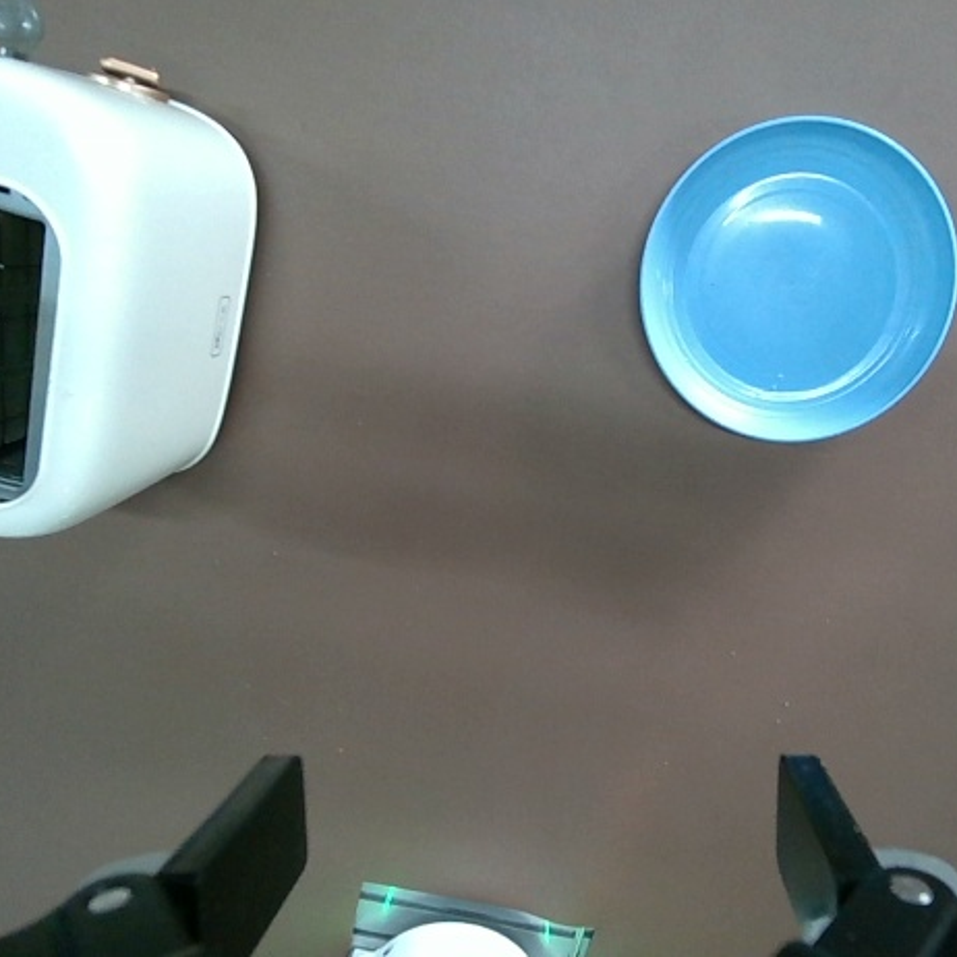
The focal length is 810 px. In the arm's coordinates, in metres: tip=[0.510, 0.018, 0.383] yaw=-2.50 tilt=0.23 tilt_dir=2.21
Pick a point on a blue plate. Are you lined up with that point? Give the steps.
Blue plate: pixel (802, 264)
Spot straight below the gripper: (579, 379)
Gap right in the image ≈ 0.145 m
Gap up in the image ≈ 0.072 m
Image right, in the arm's axes = (cos(yaw), sin(yaw)) = (cos(-2.50), sin(-2.50)) = (-0.801, -0.598)
Image up, in the arm's axes = (-sin(yaw), cos(yaw)) = (0.598, -0.801)
Move = gap right × image right + gap up × image up = 0.145 × (-0.801, -0.598) + 0.072 × (0.598, -0.801) = (-0.073, -0.144) m
New position = tip + move = (0.510, 0.018) + (-0.073, -0.144) = (0.437, -0.126) m
Distance to move = √((-0.073)² + (-0.144)²) = 0.161 m
Lined up (within 0.02 m)? 0.161 ≥ 0.02, so no
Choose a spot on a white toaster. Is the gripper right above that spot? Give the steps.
White toaster: pixel (94, 206)
Spot straight below the gripper: (579, 379)
Gap right in the image ≈ -0.208 m
Gap up in the image ≈ 0.116 m
Image right, in the arm's axes = (cos(yaw), sin(yaw)) = (cos(-2.50), sin(-2.50)) = (-0.801, -0.598)
Image up, in the arm's axes = (-sin(yaw), cos(yaw)) = (0.598, -0.801)
Move = gap right × image right + gap up × image up = -0.208 × (-0.801, -0.598) + 0.116 × (0.598, -0.801) = (0.236, 0.031) m
New position = tip + move = (0.510, 0.018) + (0.236, 0.031) = (0.746, 0.049) m
Distance to move = √(0.236² + 0.031²) = 0.238 m
Lined up (within 0.02 m)? 0.238 ≥ 0.02, so no
